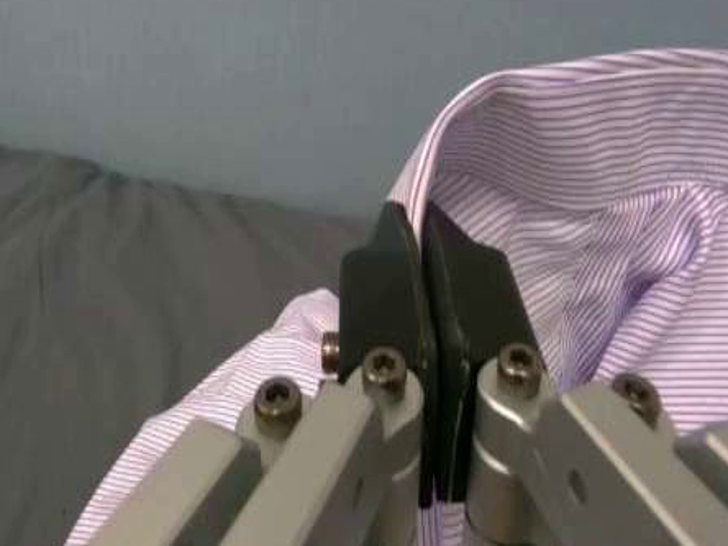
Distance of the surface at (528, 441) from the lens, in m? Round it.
0.09 meters or so.
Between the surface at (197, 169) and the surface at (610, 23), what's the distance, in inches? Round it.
About 16 inches.
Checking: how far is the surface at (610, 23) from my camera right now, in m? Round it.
I'd say 0.43 meters.
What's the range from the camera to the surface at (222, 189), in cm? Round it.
56 centimeters, roughly.
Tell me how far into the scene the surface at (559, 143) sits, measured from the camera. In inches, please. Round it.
The surface at (559, 143) sits about 6 inches away.
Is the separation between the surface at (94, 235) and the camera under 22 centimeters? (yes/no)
no
